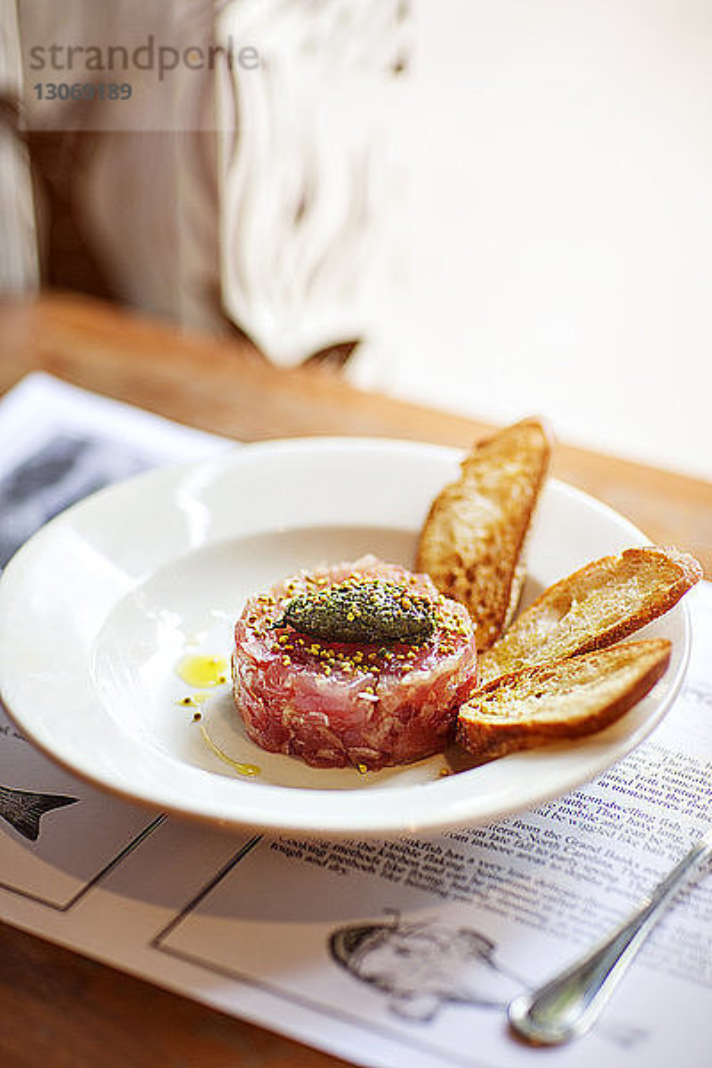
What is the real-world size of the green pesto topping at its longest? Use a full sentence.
Physically, the green pesto topping is about 0.050 m in length.
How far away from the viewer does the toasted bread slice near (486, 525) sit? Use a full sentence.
The distance between the camera and the toasted bread slice near (486, 525) comes out to 0.679 m.
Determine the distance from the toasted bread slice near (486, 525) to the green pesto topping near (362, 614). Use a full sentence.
Going straight from the toasted bread slice near (486, 525) to the green pesto topping near (362, 614) covers 0.104 m.
